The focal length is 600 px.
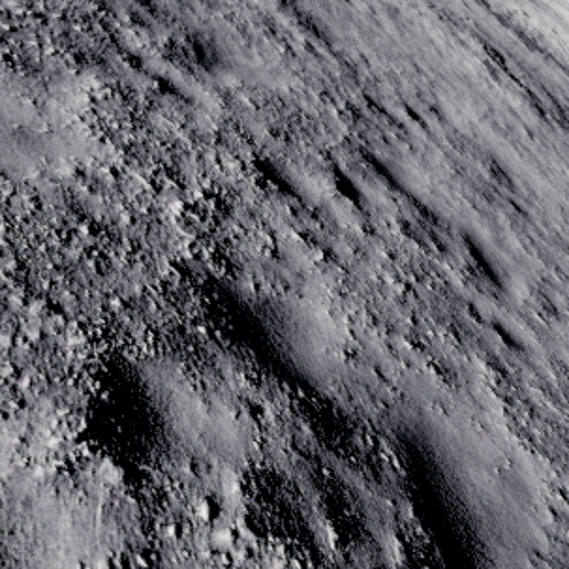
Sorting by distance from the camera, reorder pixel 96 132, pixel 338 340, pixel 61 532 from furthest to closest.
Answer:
pixel 96 132
pixel 338 340
pixel 61 532

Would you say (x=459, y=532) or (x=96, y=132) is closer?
(x=459, y=532)

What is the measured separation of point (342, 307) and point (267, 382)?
1.27 metres

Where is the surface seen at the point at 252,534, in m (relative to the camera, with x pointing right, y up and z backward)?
(-0.13, -1.15, -2.84)

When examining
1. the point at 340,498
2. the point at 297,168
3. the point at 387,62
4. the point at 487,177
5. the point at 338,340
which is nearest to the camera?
the point at 340,498

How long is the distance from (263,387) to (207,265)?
1.07 m

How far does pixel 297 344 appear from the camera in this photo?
4.12 metres

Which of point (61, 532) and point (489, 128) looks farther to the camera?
point (489, 128)

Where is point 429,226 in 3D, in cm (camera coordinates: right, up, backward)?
(172, 69, -687)

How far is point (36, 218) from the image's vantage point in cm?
377

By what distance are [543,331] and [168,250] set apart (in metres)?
4.33

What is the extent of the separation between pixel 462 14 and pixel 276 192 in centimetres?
2263

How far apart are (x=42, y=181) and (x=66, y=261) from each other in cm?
76

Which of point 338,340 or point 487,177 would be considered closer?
point 338,340

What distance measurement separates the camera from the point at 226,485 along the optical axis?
117 inches

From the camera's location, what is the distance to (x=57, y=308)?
3.31 m

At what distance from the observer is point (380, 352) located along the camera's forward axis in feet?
14.9

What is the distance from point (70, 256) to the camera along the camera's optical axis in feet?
12.0

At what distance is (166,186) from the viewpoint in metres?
4.75

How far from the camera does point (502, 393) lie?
4982 mm

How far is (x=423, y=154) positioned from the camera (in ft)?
28.4

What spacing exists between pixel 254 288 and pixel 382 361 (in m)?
1.10

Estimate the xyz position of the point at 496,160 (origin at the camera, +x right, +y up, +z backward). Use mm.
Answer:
(3938, 2290, -10581)
